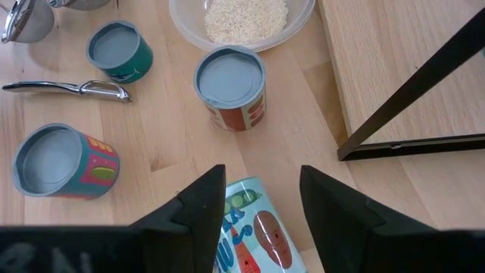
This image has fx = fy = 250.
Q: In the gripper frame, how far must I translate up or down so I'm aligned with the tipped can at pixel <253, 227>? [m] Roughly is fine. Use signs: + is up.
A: -0.06
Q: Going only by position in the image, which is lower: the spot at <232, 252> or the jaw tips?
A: the spot at <232, 252>
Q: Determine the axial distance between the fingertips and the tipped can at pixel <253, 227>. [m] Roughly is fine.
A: 0.04
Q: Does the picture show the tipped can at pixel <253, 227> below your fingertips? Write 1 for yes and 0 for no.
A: 1
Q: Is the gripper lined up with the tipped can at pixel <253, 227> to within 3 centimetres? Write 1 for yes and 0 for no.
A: 0
